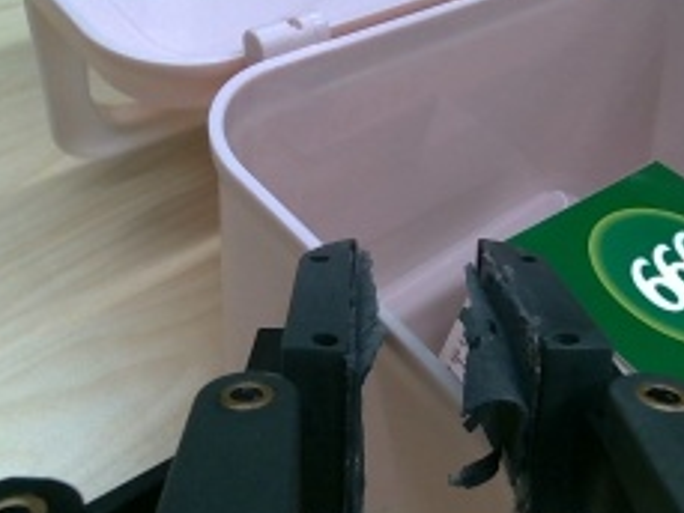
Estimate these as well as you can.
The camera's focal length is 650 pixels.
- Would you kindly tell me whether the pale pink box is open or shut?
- The pale pink box is open.
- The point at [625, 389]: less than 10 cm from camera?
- yes
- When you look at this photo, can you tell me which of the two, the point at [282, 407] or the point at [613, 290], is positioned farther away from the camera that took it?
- I think the point at [613, 290].
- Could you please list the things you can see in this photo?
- I can see a pale pink plastic box with a lid, a green item with white markings, a light wood-look surface and the black jaws of a gripper.
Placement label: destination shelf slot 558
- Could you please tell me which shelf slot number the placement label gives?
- The label gives shelf slot 558.
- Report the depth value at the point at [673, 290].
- Close to 18.3 cm.
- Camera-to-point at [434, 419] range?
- The camera is 9.2 cm from the point at [434, 419].
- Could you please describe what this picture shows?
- A black gripper with worn, peeling pads is positioned at the rim of an open pale pink box that has a green item inside, all on a light wood-look surface.
